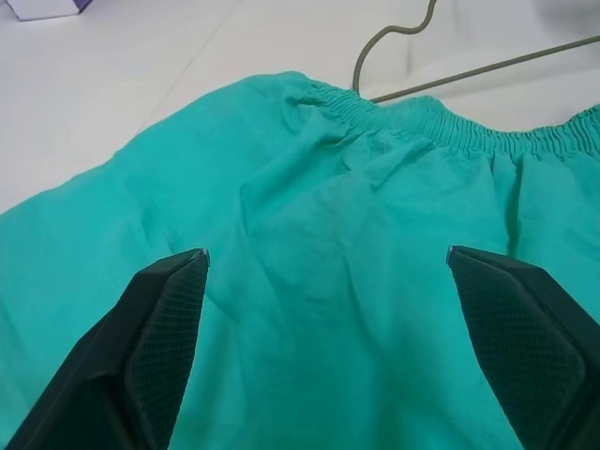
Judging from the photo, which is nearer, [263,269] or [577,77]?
[263,269]

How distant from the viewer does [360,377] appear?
152 millimetres

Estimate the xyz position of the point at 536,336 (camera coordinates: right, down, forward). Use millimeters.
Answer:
(43, 20, 67)

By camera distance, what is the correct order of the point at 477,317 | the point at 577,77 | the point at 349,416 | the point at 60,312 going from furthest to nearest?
the point at 577,77 → the point at 60,312 → the point at 349,416 → the point at 477,317

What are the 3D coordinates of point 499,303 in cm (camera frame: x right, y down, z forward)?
(4.3, 1.6, 7.9)

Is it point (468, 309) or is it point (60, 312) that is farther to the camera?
point (60, 312)

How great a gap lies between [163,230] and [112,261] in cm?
3.3

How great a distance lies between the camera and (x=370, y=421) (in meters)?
0.141

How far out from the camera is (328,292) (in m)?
0.177

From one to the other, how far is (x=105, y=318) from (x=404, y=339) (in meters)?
0.119

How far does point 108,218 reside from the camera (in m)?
0.230

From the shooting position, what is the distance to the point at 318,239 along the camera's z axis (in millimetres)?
193

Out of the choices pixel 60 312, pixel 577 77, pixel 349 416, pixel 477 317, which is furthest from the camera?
pixel 577 77

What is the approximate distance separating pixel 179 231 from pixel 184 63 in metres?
0.228

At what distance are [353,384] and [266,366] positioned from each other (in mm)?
39

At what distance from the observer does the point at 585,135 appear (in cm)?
22.4

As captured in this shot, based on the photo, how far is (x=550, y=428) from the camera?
6.5 cm

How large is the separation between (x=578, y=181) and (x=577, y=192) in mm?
11

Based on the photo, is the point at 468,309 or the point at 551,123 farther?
the point at 551,123

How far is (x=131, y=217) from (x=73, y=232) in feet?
0.128

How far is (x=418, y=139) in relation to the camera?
0.230m

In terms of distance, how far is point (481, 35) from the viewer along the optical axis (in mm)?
320

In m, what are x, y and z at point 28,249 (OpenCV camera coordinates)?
(-0.169, 0.014, 0.225)
